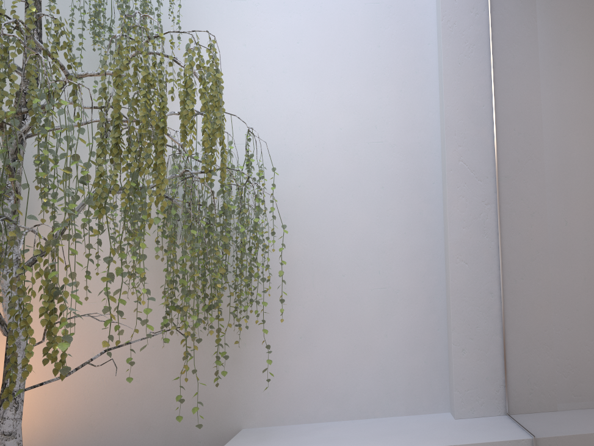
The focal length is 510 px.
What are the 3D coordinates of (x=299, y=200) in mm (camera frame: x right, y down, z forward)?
(17, -129, 3126)

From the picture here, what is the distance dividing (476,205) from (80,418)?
242cm

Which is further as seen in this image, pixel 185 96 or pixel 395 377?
pixel 395 377

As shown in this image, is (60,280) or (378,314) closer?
(378,314)

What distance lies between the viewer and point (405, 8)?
10.6 feet

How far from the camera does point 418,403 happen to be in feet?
9.28

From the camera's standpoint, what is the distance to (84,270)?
128 inches

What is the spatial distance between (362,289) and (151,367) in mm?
1214

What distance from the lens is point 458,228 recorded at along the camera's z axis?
9.09ft

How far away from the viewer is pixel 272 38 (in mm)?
3312

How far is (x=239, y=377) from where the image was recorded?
9.89ft

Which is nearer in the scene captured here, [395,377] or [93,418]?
[395,377]

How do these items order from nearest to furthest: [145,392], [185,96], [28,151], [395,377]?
[185,96], [395,377], [145,392], [28,151]

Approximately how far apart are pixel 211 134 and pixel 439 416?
1.88 metres

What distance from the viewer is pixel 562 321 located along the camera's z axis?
173 centimetres

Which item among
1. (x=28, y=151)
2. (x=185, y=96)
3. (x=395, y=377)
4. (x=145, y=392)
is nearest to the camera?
(x=185, y=96)

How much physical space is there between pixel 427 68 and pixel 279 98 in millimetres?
905

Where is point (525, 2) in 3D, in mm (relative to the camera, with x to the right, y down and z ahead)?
(991, -1008, 2214)

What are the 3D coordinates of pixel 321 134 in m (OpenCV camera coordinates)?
(0.14, -0.52, 3.17)

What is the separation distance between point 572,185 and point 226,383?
2168 millimetres

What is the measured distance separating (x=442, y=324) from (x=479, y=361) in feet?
1.09

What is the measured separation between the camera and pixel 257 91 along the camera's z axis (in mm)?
3272

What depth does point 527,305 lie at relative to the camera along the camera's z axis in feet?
7.14
